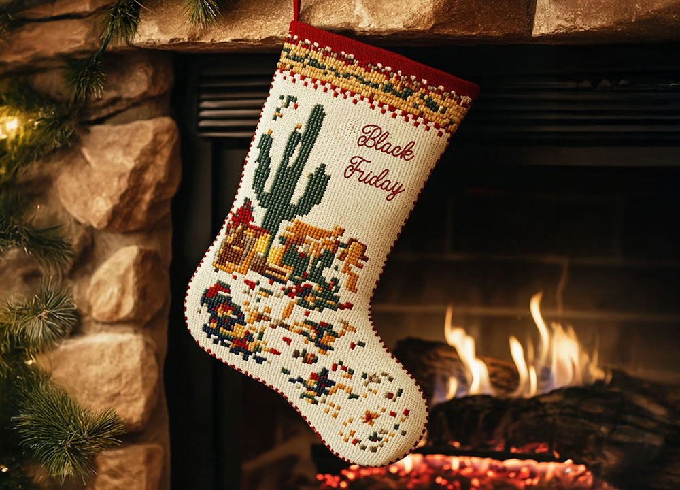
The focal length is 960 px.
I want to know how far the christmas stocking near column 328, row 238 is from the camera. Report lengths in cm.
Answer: 97.4 cm.
